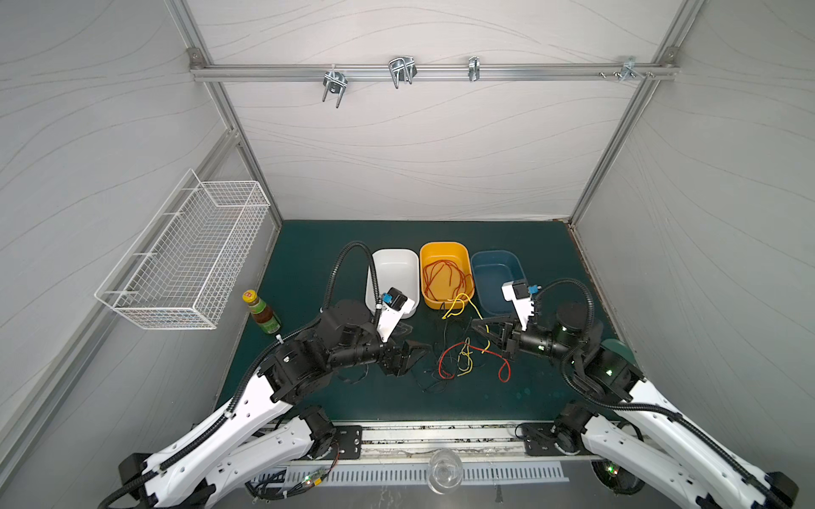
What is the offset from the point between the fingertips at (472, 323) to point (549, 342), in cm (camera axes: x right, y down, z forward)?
12.7, 1.7, -8.5
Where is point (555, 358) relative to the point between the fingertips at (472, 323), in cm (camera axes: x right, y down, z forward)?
13.6, 4.3, -9.0
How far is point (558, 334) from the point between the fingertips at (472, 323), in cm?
17.7
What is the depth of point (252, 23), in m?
0.764
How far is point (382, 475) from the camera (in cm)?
71.0
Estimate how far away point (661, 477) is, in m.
0.520
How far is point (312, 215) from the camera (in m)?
1.240
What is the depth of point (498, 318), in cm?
63.4
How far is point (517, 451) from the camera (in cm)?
74.2
